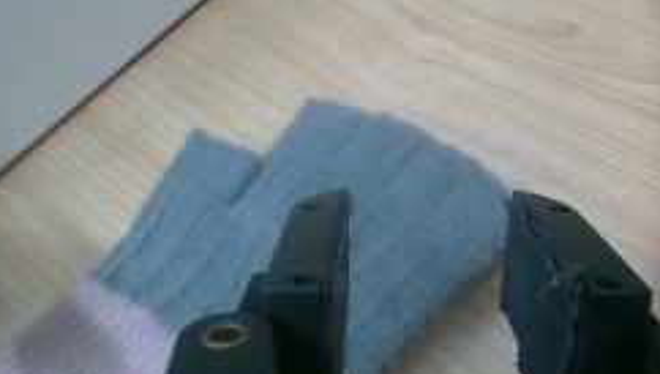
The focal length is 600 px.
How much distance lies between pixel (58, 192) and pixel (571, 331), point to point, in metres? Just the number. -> 0.220
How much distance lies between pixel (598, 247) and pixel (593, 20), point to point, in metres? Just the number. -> 0.182
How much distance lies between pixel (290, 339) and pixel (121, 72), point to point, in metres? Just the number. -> 0.228
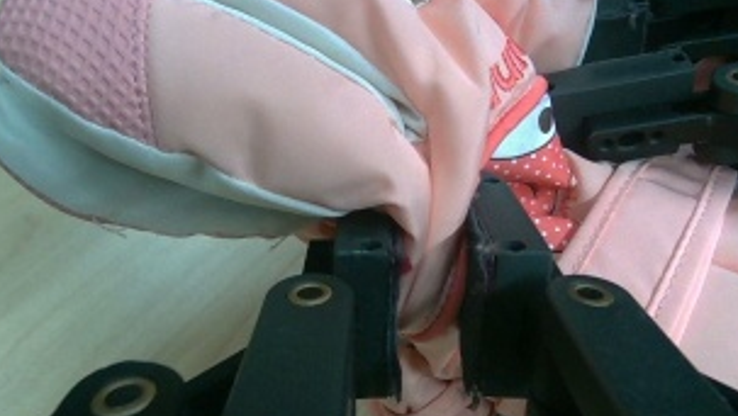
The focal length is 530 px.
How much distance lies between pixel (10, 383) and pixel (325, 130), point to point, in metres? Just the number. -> 0.203
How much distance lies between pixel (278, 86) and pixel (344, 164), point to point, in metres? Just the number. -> 0.015
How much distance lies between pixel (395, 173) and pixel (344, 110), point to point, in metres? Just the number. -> 0.013
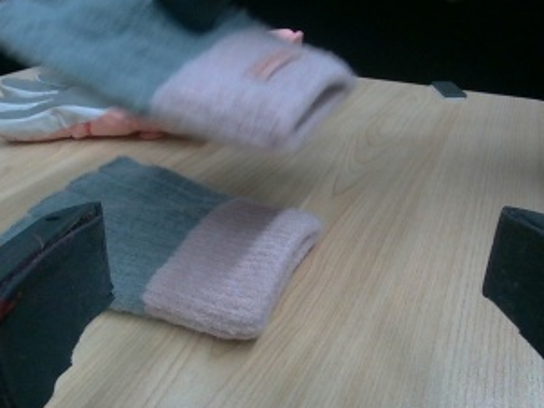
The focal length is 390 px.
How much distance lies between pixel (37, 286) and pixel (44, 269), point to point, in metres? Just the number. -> 0.003
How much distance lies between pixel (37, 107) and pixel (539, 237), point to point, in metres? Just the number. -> 0.348
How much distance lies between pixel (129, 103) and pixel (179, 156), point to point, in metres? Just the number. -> 0.152
